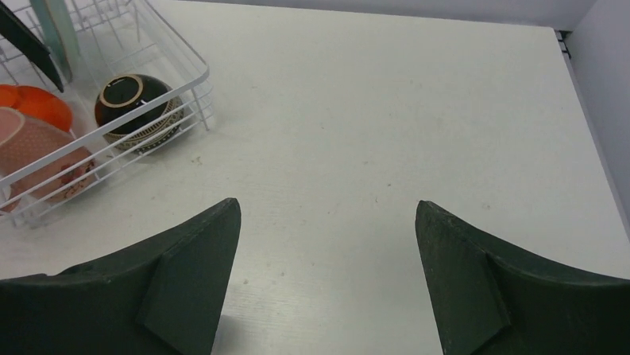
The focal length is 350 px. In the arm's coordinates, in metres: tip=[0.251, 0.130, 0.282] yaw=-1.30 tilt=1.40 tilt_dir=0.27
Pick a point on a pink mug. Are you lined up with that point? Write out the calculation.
Pink mug: at (31, 138)
Where the gripper would land if it went straight down: (329, 303)
Error right in the picture ≈ -0.318 m
Error up in the picture ≈ 0.147 m
Picture right, in the arm's axes = (cos(yaw), sin(yaw)) = (cos(-1.30), sin(-1.30)) = (0.267, -0.964)
Picture up, in the arm's axes = (-sin(yaw), cos(yaw)) = (0.964, 0.267)
Move = error right × picture right + error up × picture up = -0.318 × (0.267, -0.964) + 0.147 × (0.964, 0.267) = (0.057, 0.346) m
New position = tip + move = (0.251, 0.130) + (0.057, 0.346) = (0.308, 0.476) m
Distance to move = √(0.057² + 0.346²) = 0.351 m
Lined up (within 0.02 m)? 0.351 ≥ 0.02, so no
